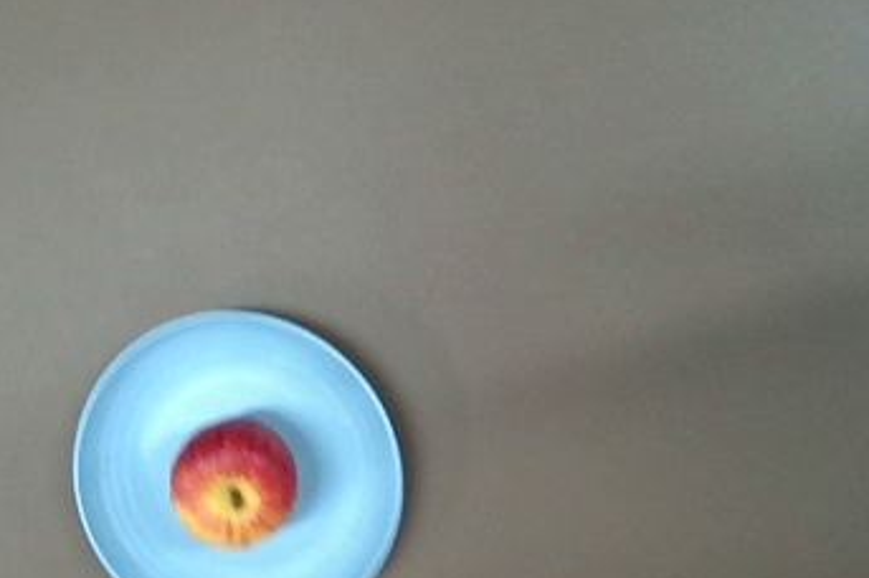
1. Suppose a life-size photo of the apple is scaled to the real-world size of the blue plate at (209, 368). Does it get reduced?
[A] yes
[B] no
[B] no
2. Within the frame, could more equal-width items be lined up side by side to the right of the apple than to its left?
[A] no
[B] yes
[B] yes
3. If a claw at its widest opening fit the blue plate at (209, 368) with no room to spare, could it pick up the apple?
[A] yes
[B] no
[A] yes
